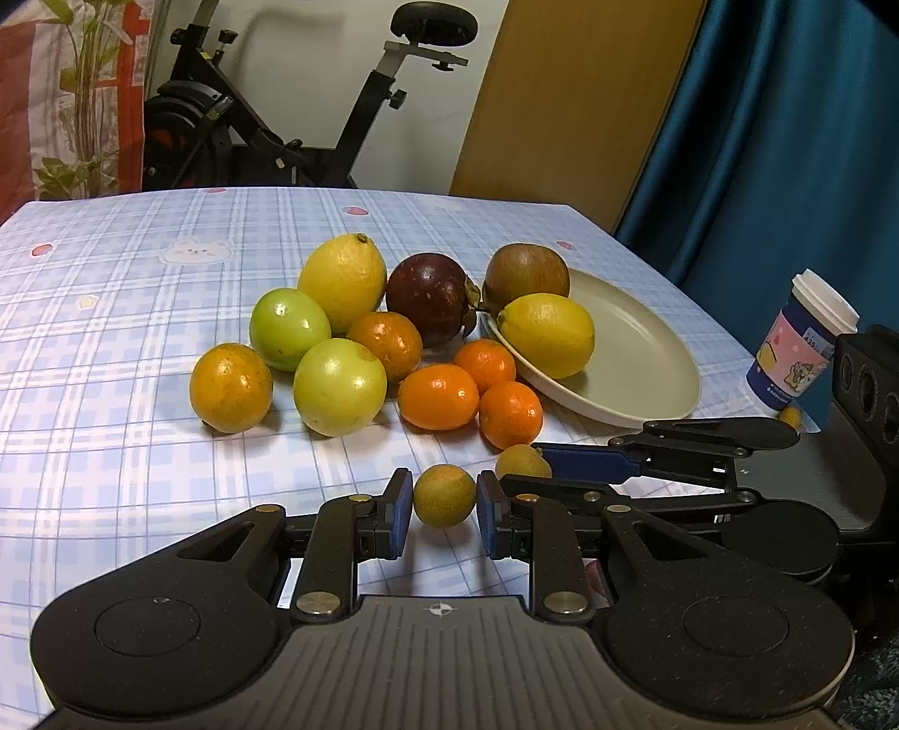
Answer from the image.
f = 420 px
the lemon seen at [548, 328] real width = 0.06 m.
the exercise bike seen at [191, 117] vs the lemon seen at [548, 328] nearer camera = The lemon.
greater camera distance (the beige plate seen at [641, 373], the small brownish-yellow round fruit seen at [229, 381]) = The beige plate.
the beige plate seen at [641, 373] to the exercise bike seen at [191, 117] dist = 1.18 m.
